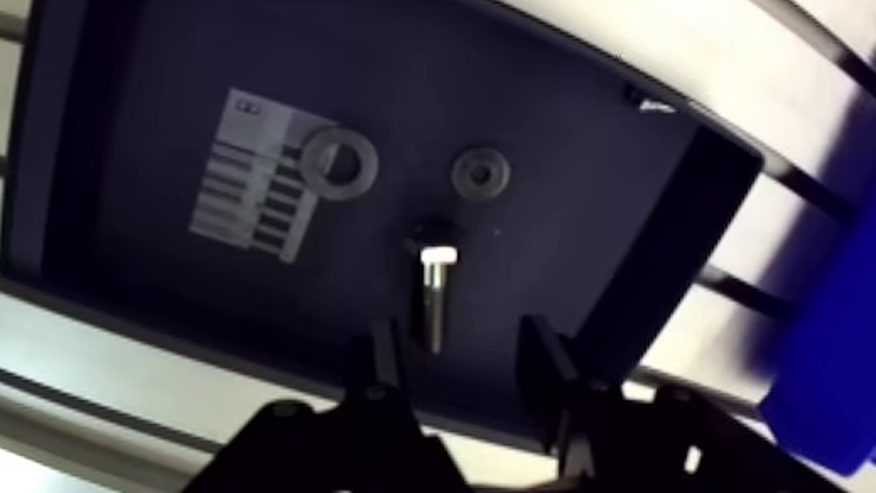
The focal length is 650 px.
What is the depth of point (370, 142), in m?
0.19
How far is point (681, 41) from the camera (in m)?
0.17
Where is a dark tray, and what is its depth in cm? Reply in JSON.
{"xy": [124, 139], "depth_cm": 19.0}
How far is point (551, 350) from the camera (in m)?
0.15
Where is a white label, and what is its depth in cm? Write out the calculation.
Pixel: (254, 193)
Opposite edges: (209, 159), (310, 190)
Size in pixels = √((310 - 209)² + (190 - 159)²) = 106 px
Physical size ≈ 3.3 cm
Depth = focal length · physical size / size in pixels = 650 · 3.3 / 106 = 20.2 cm
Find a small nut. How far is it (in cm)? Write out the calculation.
Pixel: (485, 174)
Opposite edges: (481, 147), (481, 198)
Size in pixels = 198 - 147 = 51 px
Physical size ≈ 1.6 cm
Depth = focal length · physical size / size in pixels = 650 · 1.6 / 51 = 20.4 cm
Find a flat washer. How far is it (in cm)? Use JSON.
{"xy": [340, 159], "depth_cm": 19.2}
